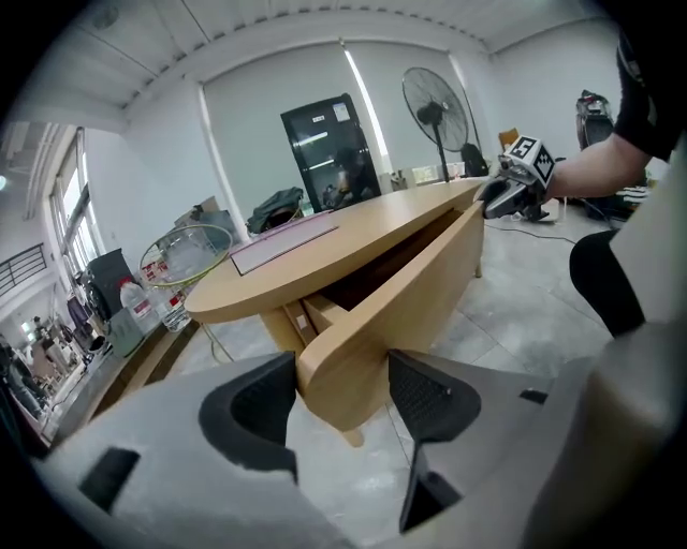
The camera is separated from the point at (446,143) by 162.5 cm.
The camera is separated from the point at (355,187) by 82.2 cm.
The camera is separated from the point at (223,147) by 125.5 cm.
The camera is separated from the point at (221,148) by 125.4 cm.
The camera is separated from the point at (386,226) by 17.4 cm.
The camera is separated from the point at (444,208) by 21.7 cm.
